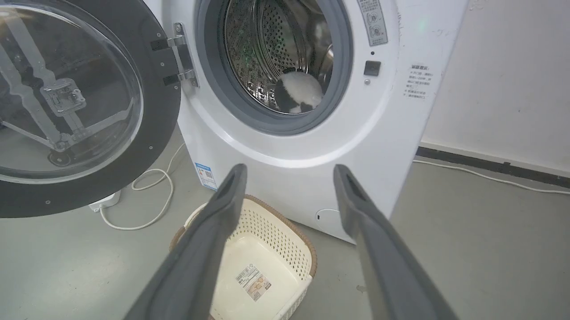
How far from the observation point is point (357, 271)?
1.860 ft

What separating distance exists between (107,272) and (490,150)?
52.58 inches

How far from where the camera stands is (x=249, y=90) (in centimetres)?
61.4

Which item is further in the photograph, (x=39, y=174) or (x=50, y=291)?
(x=50, y=291)

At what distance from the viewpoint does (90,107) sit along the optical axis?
0.39 meters

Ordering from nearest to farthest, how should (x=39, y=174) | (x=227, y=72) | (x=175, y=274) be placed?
(x=175, y=274)
(x=39, y=174)
(x=227, y=72)

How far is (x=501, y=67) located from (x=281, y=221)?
0.83 metres

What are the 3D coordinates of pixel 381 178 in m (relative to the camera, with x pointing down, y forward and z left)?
(0.039, 0.430, -0.196)

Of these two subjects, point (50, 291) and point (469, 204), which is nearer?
point (50, 291)

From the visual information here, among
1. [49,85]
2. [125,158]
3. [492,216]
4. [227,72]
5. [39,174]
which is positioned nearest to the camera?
[49,85]

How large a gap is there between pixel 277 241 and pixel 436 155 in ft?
2.47

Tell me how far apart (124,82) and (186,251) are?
1.585 feet

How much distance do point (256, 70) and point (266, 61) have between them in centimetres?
4.9

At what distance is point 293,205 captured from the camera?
0.62m

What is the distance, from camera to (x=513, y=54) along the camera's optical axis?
0.61m

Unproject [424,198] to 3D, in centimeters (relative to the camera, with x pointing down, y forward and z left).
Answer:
(14.0, 74.9, -49.4)

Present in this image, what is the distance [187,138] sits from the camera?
2.205ft

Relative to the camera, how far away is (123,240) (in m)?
0.68

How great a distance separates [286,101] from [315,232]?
414 mm

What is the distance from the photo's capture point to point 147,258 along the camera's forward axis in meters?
0.63

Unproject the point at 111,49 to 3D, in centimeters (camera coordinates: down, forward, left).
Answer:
(-19.7, 38.0, 30.9)

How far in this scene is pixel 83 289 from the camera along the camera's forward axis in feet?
1.84

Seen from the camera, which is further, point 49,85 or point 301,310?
point 301,310
